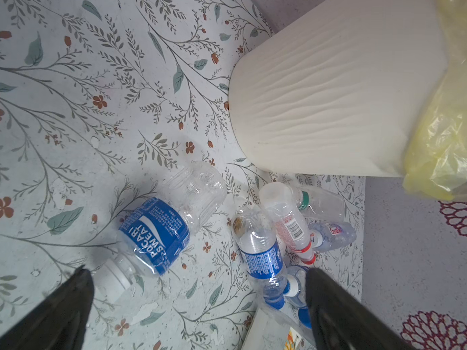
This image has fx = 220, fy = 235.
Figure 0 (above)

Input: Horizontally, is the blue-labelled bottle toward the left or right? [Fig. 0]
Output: left
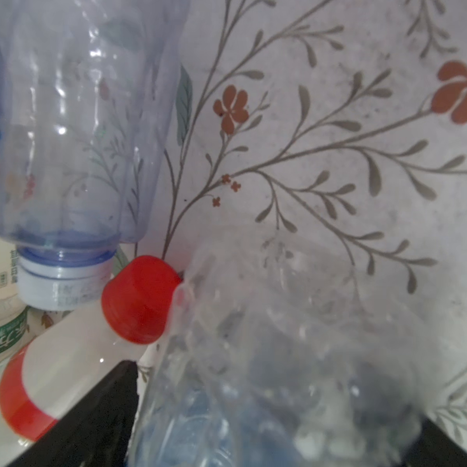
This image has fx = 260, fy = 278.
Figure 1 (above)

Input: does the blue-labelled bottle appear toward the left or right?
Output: left
